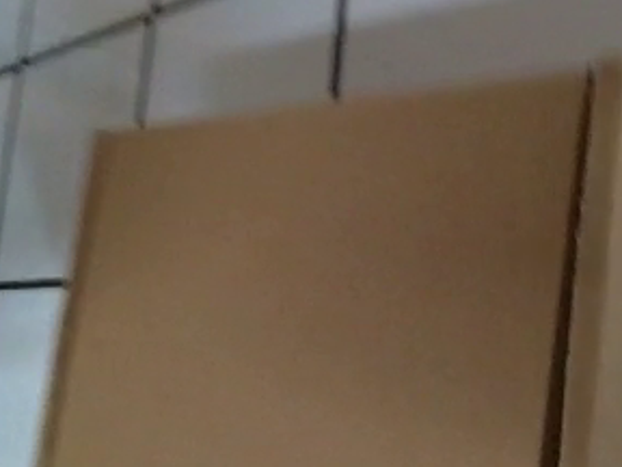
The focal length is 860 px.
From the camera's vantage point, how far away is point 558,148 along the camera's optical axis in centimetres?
13.8

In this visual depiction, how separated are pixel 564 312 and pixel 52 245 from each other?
262mm

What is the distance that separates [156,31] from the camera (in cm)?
32.8

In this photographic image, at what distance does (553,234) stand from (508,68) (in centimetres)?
8.5

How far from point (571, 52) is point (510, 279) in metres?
0.081

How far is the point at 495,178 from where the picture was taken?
146 millimetres

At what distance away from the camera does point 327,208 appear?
174mm

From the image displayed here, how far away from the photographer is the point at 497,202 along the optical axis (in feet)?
0.474

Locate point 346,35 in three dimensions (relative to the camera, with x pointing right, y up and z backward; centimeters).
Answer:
(1.1, 5.8, -25.4)

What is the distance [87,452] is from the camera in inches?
8.50

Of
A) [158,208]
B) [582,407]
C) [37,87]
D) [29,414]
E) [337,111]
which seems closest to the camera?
[582,407]

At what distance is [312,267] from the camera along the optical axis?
17.4cm

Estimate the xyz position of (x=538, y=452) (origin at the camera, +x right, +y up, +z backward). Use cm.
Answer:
(3.6, -3.4, -12.9)

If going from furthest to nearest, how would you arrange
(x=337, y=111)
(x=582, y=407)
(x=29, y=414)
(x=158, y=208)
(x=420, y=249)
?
1. (x=29, y=414)
2. (x=158, y=208)
3. (x=337, y=111)
4. (x=420, y=249)
5. (x=582, y=407)

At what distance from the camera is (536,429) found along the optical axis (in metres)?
0.130

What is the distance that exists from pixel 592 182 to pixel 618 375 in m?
0.032

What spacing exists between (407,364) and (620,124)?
55 mm

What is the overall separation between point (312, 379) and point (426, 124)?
0.054 m

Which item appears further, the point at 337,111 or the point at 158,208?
the point at 158,208

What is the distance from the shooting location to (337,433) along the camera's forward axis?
0.160m

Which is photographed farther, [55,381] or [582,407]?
[55,381]

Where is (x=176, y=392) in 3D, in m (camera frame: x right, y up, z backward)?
(-0.030, -0.036, -0.197)
